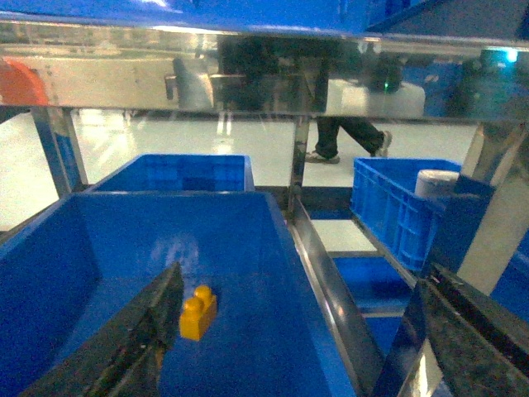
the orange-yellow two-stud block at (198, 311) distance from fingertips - 16.5 inches
